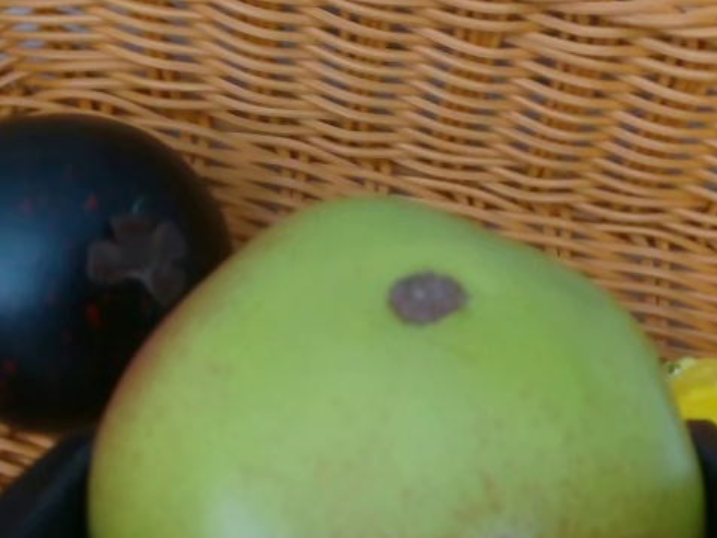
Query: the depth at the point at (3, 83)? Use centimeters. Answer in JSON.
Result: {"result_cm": 22.1}
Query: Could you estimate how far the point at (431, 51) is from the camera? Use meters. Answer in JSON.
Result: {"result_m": 0.205}
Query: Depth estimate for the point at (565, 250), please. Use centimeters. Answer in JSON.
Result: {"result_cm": 23.2}
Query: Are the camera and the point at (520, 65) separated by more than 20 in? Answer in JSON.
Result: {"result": false}
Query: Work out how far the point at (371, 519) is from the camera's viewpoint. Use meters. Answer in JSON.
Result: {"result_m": 0.084}
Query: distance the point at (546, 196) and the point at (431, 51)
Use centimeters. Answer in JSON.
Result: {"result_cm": 5.1}
